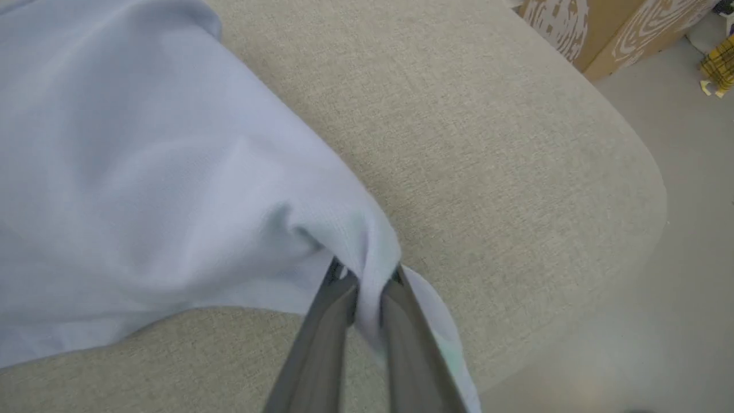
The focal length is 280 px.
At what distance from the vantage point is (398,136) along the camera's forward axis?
0.627ft

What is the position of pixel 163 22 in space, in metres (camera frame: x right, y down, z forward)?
(-0.128, -0.116, 0.171)

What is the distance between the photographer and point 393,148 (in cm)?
18.8

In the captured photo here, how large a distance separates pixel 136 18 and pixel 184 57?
0.034 meters

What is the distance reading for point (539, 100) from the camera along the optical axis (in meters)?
0.204

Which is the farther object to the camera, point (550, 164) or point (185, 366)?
point (550, 164)

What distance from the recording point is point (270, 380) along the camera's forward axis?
0.139 meters

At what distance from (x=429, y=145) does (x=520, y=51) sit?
11.9 cm

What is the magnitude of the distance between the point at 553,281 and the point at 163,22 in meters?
0.284

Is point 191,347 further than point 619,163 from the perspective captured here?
No

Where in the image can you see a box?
(607, 28)

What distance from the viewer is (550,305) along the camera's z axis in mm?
154

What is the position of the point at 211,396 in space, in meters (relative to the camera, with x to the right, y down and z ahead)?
(-0.076, 0.094, 0.136)

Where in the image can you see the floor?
[700,201]

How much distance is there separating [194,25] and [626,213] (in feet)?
0.997

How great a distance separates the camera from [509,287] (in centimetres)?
15.7

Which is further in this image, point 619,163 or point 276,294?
point 619,163

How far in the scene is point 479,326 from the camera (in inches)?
5.87

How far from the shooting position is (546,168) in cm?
18.4
